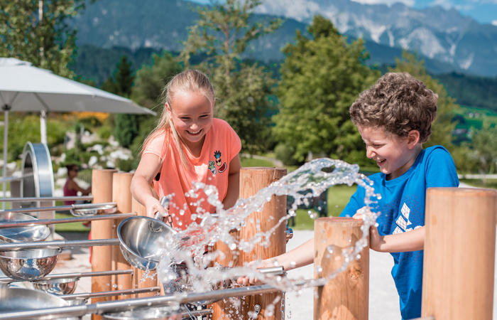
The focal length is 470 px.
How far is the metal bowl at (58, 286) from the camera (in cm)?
302.9
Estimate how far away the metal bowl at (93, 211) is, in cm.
292.3
